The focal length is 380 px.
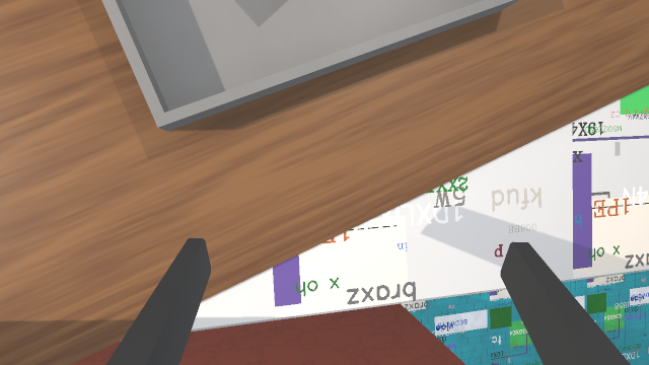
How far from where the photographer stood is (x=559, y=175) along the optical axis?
23.9 centimetres

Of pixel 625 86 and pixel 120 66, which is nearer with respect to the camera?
pixel 120 66

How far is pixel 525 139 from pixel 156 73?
0.694 feet

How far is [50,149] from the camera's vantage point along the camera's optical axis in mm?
179

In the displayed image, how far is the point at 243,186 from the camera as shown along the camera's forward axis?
19.8cm

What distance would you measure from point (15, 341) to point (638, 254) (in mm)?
368

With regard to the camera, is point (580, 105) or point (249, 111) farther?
point (580, 105)

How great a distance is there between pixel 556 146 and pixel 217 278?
218 mm

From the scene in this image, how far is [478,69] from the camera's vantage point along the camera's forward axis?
0.727ft

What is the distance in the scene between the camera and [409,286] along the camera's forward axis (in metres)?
0.222

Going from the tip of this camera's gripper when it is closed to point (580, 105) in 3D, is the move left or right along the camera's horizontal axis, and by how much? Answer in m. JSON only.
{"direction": "right", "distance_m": 0.150}

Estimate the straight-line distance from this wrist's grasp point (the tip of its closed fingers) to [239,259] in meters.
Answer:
0.088

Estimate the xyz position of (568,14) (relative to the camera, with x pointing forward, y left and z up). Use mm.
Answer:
(232, -150, 103)

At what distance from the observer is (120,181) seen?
0.610ft

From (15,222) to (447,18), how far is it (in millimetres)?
233

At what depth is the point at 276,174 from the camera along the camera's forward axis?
0.201m

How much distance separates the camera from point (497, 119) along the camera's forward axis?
0.741 ft

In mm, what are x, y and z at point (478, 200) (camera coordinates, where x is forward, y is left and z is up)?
(228, -93, -11)

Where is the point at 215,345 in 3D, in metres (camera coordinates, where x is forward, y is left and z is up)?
(0.797, 0.230, -0.344)

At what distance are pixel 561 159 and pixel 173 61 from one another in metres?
0.234

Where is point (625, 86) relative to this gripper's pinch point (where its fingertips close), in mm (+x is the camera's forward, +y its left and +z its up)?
(110, -182, 88)

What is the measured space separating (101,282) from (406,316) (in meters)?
0.811

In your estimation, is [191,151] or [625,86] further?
[625,86]

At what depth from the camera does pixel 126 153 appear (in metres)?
0.186
